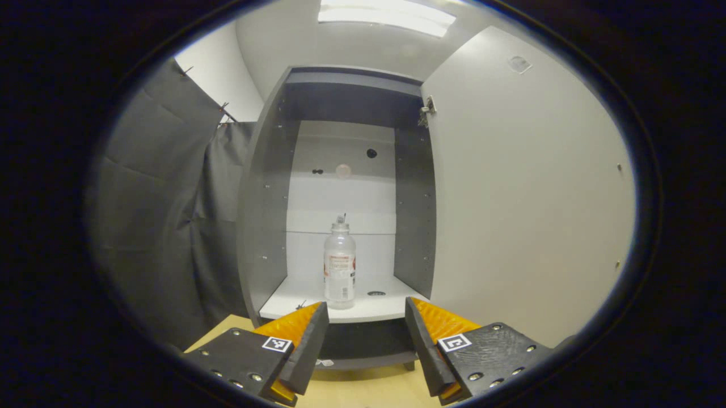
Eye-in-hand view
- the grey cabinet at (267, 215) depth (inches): 14.6
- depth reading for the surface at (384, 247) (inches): 22.9
